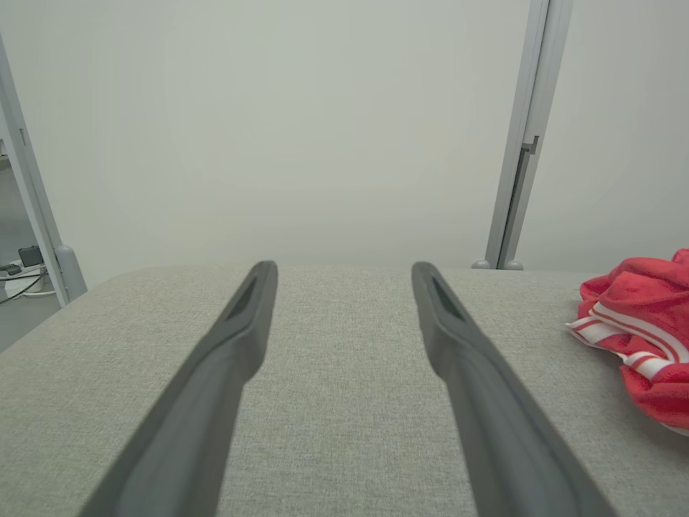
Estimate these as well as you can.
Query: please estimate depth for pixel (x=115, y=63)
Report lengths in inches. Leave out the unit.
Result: 25.0
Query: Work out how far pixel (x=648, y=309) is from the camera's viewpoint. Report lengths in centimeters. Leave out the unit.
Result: 24.0
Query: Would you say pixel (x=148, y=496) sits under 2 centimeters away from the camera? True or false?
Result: false
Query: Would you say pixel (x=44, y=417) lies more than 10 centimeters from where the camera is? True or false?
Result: true
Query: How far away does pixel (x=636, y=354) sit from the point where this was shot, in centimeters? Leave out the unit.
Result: 22.6
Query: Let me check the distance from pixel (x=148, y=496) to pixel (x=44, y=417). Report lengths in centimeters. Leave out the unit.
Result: 29.0
